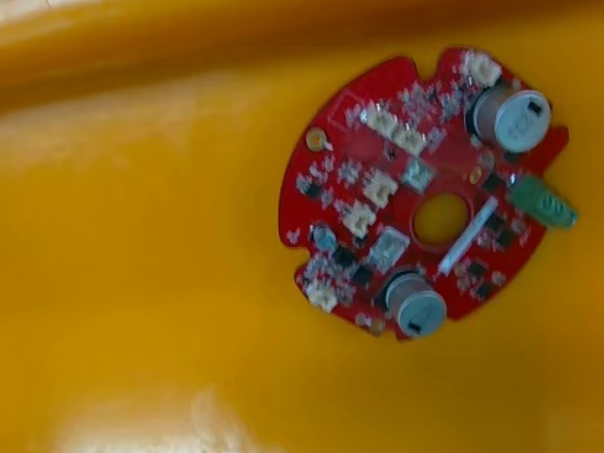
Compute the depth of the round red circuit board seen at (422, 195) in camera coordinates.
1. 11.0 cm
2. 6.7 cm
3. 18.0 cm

3

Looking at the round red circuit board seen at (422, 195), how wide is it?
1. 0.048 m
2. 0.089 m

2

